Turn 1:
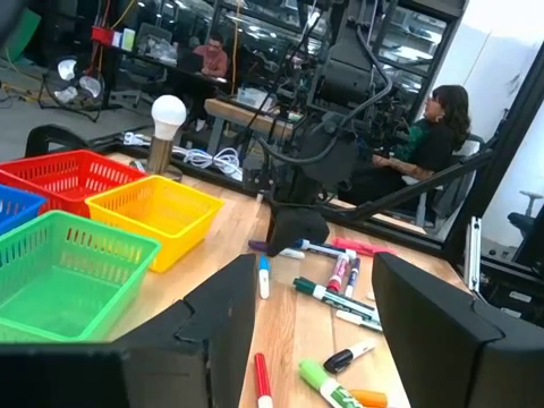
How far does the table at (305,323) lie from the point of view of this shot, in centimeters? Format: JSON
{"result_cm": 41.2}
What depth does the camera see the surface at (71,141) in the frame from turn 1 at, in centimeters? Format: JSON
{"result_cm": 64.6}
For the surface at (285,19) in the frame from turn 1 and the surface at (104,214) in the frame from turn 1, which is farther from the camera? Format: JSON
{"result": "surface at (285,19) in the frame from turn 1"}
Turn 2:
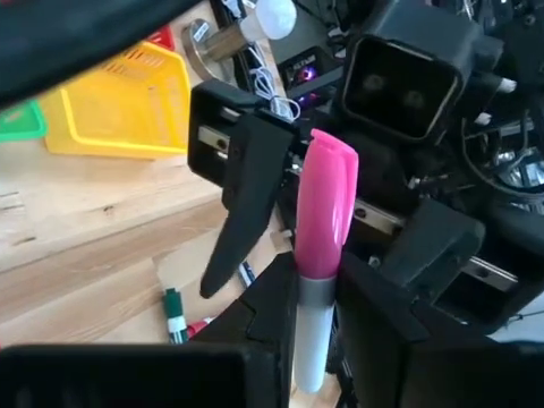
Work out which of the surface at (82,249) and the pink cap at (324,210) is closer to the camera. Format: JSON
{"result": "pink cap at (324,210)"}
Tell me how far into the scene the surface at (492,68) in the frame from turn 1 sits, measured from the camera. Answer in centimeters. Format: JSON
{"result_cm": 348.6}
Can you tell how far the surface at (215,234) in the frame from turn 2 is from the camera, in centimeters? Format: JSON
{"result_cm": 47.3}
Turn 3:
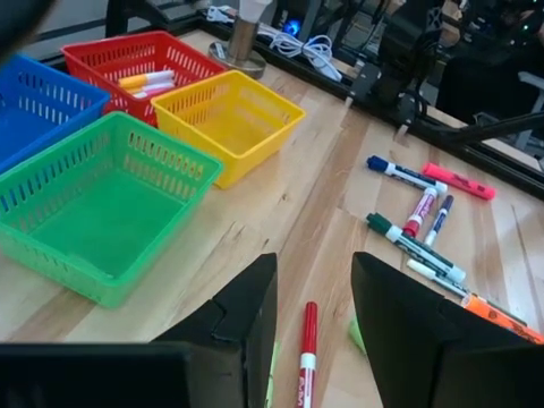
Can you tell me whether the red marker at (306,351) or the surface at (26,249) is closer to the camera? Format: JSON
{"result": "surface at (26,249)"}
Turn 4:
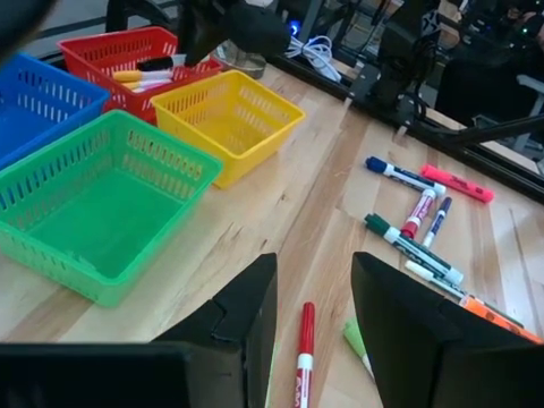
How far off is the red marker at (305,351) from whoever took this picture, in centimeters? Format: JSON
{"result_cm": 27.7}
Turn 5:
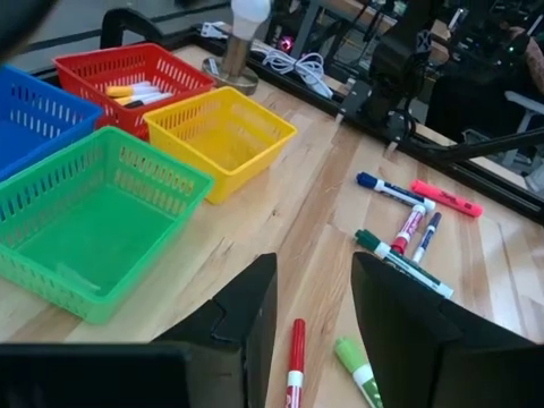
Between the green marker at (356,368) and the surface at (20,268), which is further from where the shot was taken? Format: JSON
{"result": "green marker at (356,368)"}
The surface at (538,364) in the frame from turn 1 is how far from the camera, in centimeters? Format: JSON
{"result_cm": 4.6}
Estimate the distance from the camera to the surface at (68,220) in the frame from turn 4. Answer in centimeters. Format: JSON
{"result_cm": 30.4}
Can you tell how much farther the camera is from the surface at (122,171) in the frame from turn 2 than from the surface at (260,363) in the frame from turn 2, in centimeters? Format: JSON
{"result_cm": 33.6}
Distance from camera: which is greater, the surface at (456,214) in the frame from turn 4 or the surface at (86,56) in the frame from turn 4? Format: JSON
{"result": "surface at (456,214) in the frame from turn 4"}
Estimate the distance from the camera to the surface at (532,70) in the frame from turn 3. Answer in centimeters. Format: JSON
{"result_cm": 189.0}
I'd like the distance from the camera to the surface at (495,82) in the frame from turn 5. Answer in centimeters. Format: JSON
{"result_cm": 198.6}
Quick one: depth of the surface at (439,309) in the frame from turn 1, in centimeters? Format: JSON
{"result_cm": 7.0}
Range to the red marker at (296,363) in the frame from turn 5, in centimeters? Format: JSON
{"result_cm": 28.0}
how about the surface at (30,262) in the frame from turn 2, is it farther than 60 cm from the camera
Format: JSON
{"result": false}
